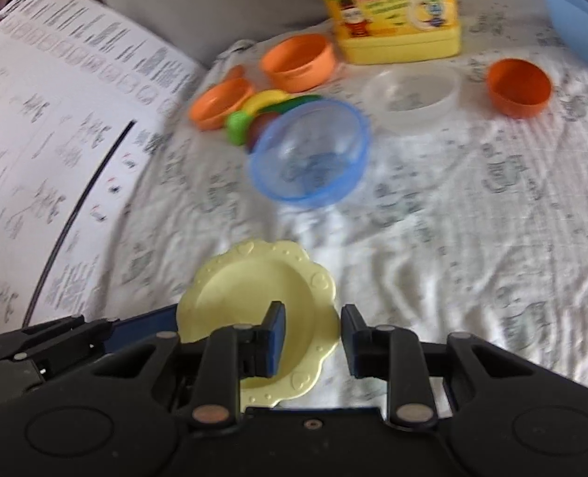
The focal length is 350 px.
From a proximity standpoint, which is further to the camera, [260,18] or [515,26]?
[260,18]

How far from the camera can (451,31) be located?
1.003 feet

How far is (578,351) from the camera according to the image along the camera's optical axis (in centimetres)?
16.0

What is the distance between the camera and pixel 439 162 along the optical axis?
0.273m

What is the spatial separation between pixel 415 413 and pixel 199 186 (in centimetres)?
36.3

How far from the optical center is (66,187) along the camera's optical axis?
1.368ft

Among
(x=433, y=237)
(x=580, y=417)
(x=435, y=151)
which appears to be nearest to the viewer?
(x=580, y=417)

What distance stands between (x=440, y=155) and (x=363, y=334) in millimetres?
227

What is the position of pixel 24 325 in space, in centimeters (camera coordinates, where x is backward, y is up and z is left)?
(-34.4, -11.6, 35.4)

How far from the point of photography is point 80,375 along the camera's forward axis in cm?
6.4

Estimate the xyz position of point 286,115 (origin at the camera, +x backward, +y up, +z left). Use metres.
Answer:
(-0.308, 0.114, 0.008)

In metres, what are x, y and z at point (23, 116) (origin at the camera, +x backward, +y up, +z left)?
(-0.398, 0.186, 0.432)

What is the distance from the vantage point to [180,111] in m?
0.537

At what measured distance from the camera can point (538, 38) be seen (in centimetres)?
29.5

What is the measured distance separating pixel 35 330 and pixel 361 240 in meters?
0.235

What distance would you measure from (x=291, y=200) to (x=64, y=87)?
47.6 centimetres

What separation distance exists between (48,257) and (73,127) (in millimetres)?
206

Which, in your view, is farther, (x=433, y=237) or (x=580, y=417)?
(x=433, y=237)

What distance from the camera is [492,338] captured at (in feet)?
0.626

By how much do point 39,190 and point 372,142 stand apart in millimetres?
445

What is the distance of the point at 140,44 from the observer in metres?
0.547

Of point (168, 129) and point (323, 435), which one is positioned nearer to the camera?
point (323, 435)

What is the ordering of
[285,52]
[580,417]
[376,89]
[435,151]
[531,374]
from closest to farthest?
1. [580,417]
2. [531,374]
3. [435,151]
4. [376,89]
5. [285,52]
